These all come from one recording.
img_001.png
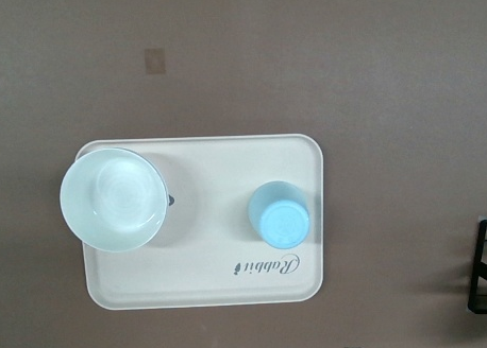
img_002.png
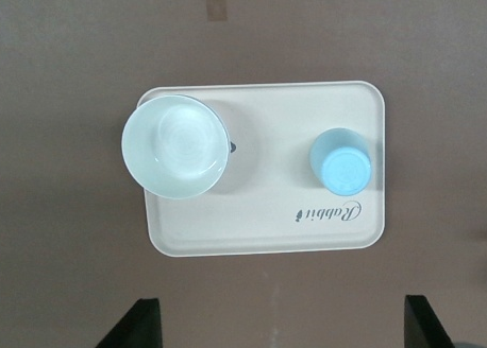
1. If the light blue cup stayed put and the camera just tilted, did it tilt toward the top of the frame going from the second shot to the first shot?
yes
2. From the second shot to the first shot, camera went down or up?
up
